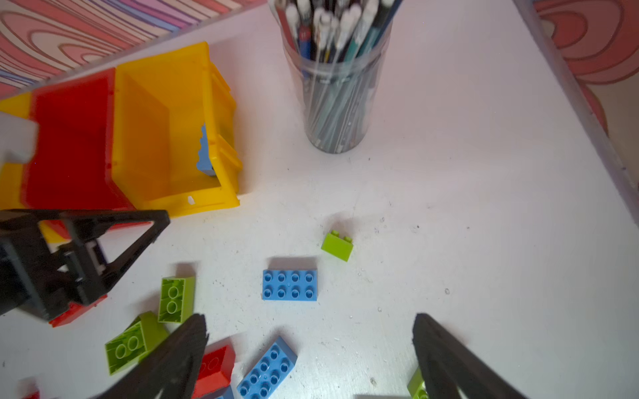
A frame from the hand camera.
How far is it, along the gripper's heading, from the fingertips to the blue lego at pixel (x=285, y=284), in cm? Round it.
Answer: about 13 cm
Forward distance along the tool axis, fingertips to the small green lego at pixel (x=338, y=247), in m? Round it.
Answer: about 0.14 m
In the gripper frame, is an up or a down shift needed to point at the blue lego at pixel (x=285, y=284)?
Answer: down
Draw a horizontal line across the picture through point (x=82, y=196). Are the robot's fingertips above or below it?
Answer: below
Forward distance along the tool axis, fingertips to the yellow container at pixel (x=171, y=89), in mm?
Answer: about 278 mm
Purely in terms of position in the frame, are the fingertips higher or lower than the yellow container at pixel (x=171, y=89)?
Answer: lower
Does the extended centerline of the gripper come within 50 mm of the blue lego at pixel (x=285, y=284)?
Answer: no
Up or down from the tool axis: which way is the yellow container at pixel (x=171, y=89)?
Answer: up
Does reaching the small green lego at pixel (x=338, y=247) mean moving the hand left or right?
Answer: right
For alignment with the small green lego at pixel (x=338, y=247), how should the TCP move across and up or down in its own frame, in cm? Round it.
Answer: right by 4 cm, then down by 7 cm
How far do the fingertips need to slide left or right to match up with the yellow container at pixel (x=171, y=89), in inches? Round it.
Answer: left by 7 in
